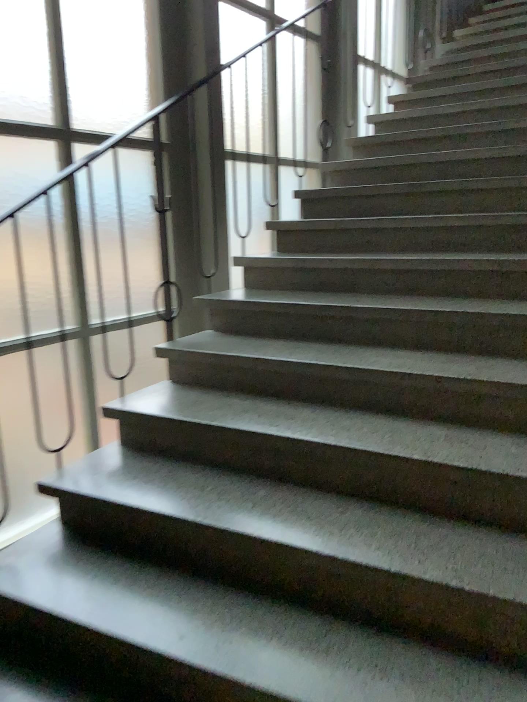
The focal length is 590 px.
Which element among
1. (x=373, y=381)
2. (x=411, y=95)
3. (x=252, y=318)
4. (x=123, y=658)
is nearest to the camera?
(x=123, y=658)

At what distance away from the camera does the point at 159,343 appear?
9.35ft

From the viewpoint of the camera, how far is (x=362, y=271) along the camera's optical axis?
2.58m

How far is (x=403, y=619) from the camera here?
1.39 metres

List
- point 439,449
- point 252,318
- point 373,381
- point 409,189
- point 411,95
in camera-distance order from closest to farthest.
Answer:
point 439,449 → point 373,381 → point 252,318 → point 409,189 → point 411,95

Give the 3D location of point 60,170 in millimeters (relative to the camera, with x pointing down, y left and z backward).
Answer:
(-742, 865, -2510)

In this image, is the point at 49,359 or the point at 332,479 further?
the point at 49,359

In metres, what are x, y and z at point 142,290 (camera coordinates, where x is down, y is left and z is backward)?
(-0.27, 0.61, -3.01)

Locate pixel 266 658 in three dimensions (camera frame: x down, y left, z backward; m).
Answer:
(0.70, -0.01, -1.31)

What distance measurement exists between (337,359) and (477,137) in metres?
1.87

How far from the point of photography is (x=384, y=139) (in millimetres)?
3531

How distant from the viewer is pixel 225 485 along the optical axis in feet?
5.95

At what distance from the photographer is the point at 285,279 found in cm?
275

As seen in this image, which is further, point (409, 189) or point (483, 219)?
point (409, 189)

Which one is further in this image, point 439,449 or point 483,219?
point 483,219

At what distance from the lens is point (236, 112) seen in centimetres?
340

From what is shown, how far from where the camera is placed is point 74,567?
167 centimetres

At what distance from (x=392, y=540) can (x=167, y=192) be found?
2.05m

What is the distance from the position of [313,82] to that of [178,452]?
313 cm

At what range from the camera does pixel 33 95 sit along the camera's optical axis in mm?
2344

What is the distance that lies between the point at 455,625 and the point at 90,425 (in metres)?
1.35

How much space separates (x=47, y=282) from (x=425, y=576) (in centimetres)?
164

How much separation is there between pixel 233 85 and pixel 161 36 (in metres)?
0.54
